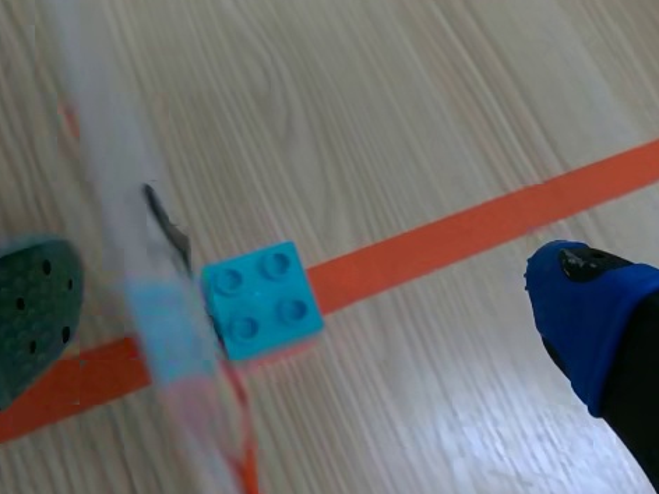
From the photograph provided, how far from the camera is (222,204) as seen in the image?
226mm

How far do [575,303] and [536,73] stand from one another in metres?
0.206

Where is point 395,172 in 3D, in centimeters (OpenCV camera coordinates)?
(2.9, -3.3, 24.0)

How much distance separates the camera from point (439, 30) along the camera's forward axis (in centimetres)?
26.9

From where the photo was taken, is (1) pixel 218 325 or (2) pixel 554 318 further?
(1) pixel 218 325

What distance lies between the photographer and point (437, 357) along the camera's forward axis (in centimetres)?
21.6

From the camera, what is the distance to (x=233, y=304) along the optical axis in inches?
6.95

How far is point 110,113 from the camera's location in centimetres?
23.4

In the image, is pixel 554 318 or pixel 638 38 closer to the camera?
pixel 554 318

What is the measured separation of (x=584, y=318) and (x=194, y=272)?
15.6cm

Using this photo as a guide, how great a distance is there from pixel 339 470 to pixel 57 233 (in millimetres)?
140

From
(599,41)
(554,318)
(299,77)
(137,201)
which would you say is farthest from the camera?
(599,41)

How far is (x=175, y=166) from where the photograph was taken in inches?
9.02

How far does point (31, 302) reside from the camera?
9.9 centimetres

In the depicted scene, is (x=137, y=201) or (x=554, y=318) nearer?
(x=554, y=318)

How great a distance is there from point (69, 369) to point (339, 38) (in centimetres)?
18.5

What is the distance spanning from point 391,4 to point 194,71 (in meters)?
0.104

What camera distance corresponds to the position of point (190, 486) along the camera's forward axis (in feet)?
0.628

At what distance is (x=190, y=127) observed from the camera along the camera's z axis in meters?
0.236

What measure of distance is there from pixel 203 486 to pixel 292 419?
3.8 cm

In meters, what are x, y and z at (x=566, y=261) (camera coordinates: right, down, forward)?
(0.044, 0.003, 0.099)

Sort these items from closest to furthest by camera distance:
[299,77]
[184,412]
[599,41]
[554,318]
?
1. [554,318]
2. [184,412]
3. [299,77]
4. [599,41]

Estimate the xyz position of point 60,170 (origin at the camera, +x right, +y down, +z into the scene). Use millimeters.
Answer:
(-108, -31, 223)
